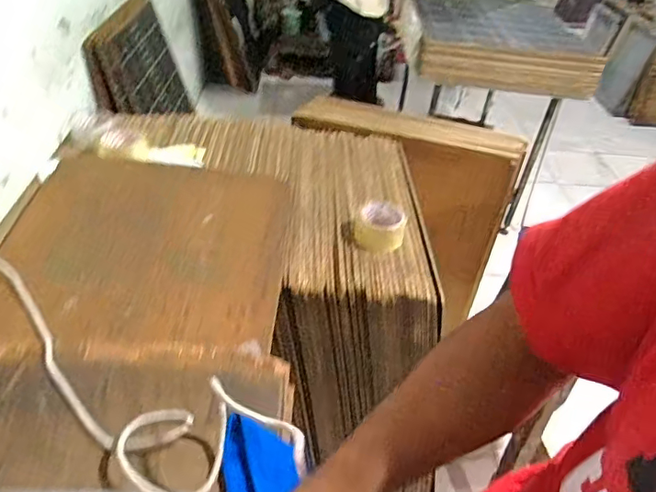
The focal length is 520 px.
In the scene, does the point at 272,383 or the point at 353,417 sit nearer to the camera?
the point at 272,383

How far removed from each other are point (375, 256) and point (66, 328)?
1.674ft

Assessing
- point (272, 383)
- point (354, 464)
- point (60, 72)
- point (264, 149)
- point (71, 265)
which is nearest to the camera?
point (354, 464)

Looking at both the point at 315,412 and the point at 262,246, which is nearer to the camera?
the point at 262,246

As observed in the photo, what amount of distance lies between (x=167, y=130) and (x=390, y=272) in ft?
2.21

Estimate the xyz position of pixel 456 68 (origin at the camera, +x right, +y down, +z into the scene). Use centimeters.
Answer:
(42.6, -58.0, 170.2)

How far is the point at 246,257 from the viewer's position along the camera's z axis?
896mm

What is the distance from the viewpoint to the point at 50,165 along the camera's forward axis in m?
1.10

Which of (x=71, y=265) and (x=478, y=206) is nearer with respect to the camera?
(x=71, y=265)

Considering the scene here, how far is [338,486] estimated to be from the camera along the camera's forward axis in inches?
13.29

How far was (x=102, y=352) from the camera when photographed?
0.73 metres

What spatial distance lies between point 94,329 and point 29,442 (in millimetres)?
178

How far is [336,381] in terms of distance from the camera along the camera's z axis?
1023 millimetres

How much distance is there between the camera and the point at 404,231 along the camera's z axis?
0.99 metres

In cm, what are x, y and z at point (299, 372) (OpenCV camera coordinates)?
(-5.5, 25.3, 101.6)

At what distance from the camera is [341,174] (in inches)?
44.62

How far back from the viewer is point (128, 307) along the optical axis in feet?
2.63

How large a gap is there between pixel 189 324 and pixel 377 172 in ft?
1.91

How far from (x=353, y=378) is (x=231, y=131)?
2.172 feet

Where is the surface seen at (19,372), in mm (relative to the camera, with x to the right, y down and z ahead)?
(-404, 169, 700)

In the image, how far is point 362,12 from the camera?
7.256 ft

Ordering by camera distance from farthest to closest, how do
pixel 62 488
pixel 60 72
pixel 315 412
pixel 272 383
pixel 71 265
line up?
pixel 60 72 > pixel 315 412 > pixel 71 265 > pixel 272 383 > pixel 62 488

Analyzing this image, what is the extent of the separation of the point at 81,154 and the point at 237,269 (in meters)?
0.51
